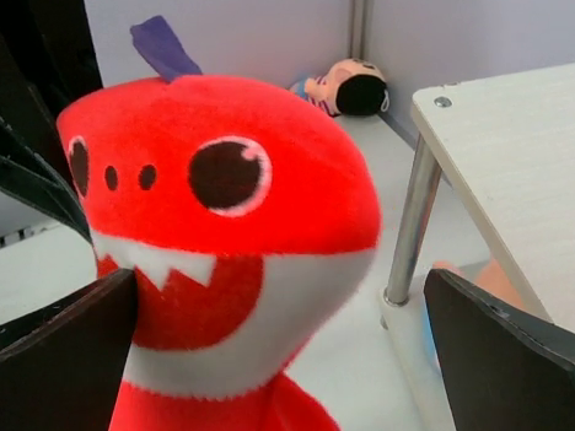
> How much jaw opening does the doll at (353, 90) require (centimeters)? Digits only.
9.0
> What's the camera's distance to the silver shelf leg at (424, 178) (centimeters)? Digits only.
40.6
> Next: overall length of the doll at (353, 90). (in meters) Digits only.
0.173
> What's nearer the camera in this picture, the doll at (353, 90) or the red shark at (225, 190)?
red shark
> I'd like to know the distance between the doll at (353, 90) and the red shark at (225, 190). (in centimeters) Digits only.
73.2
